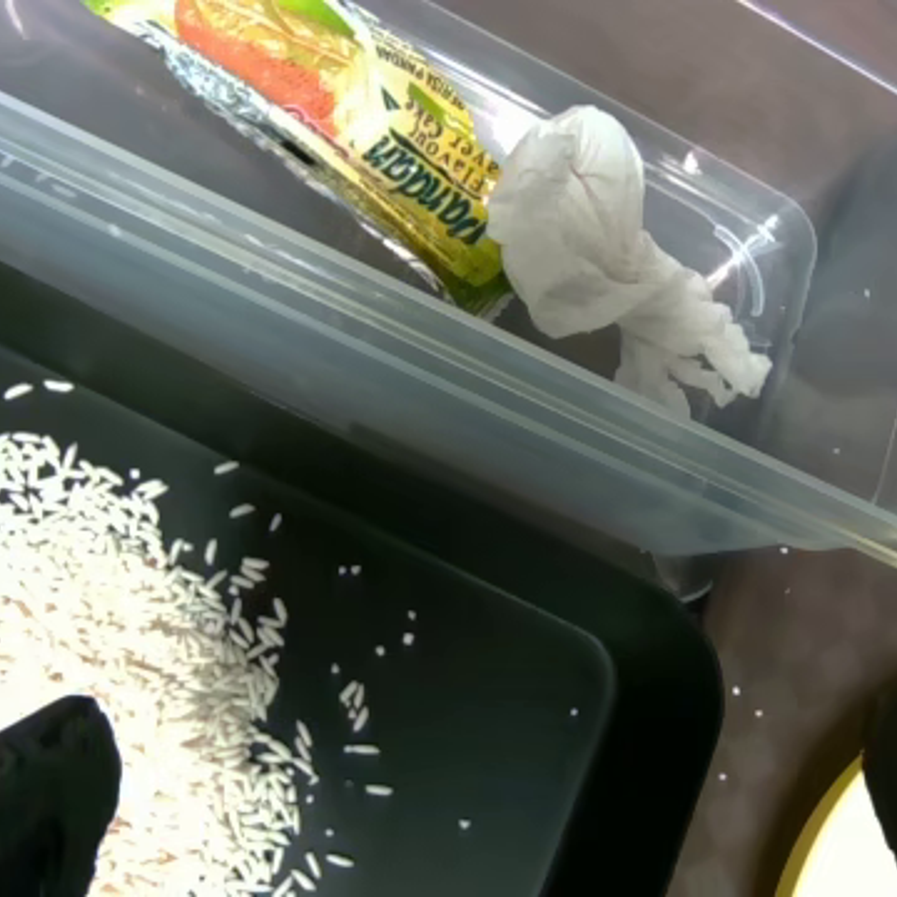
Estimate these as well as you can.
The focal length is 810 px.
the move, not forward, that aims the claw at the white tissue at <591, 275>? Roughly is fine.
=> right by 26 mm / up by 25 mm
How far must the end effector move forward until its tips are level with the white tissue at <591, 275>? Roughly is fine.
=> 121 mm
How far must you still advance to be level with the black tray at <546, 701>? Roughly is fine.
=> 93 mm
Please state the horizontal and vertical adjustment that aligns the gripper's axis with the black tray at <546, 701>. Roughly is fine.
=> right by 17 mm / down by 82 mm
